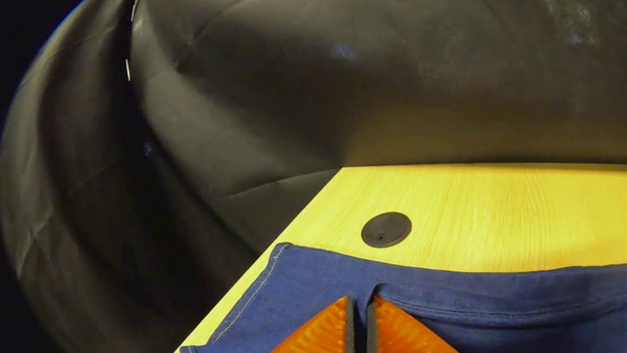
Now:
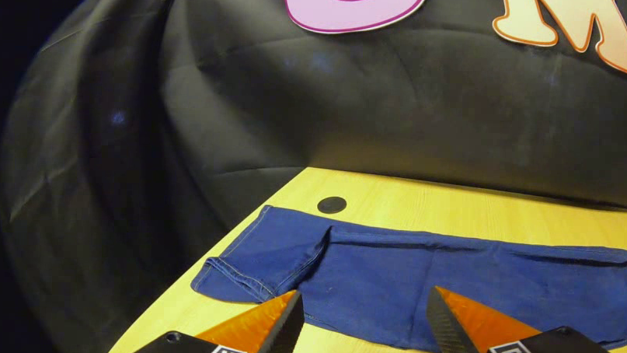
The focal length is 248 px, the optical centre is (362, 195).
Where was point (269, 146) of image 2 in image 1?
[284, 148]
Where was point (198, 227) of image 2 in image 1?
[224, 259]
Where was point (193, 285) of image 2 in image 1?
out of view
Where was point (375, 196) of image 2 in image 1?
[458, 202]
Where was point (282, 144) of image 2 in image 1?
[300, 142]
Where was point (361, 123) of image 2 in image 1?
[408, 82]
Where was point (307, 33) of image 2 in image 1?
out of view
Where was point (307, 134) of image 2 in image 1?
[327, 118]
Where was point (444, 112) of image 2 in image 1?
[540, 43]
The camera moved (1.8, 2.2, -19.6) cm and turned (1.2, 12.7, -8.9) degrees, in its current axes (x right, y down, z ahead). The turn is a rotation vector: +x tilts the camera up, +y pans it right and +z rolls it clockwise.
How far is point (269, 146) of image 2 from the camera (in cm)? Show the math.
In image 1: (284, 148)
Lens distortion: too large to triangulate
Depth: about 56.2 cm
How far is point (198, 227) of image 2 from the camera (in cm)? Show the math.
In image 1: (224, 259)
Lens distortion: too large to triangulate
Depth: about 64.8 cm
